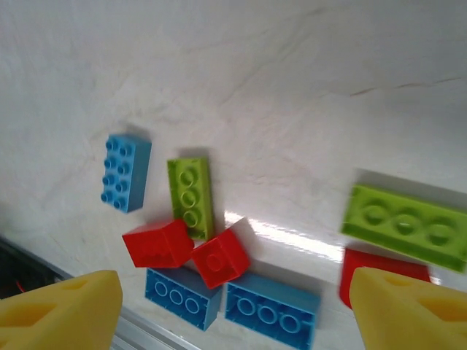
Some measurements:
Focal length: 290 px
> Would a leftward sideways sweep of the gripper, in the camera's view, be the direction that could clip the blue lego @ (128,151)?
yes
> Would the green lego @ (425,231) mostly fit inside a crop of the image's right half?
yes
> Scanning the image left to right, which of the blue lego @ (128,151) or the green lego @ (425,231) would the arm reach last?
the green lego
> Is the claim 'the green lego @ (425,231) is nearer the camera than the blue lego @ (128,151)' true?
yes
